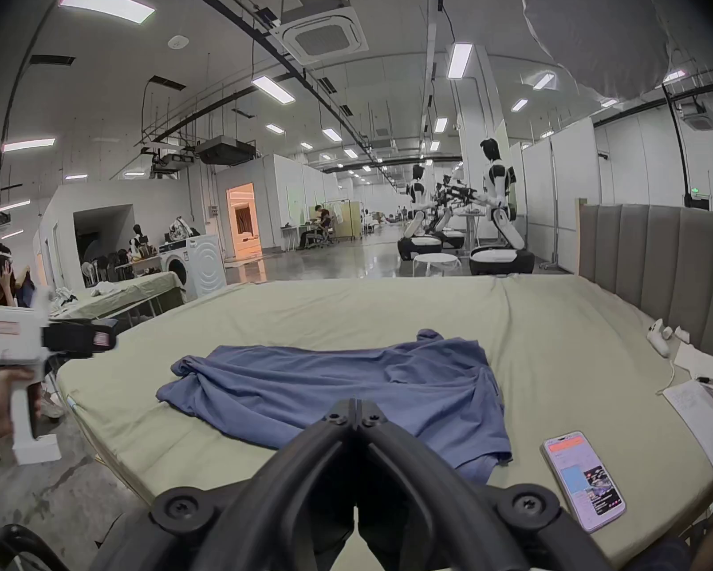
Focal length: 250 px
A string stretched from the spot at (542,235) to the bed @ (549,323) would measure three hundred fifty centimetres.
Of the spot at (368,204) and the shirt @ (341,392), the more distant from the viewpoint is the spot at (368,204).
The spot at (542,235) sits deeper in the scene than the bed @ (549,323), by two hundred fifty-three centimetres.
Depth comparison of the spot at (246,399) and the spot at (327,248): the farther is the spot at (327,248).
Measured from the camera, the spot at (265,149) is eight hundred twenty-five centimetres away.
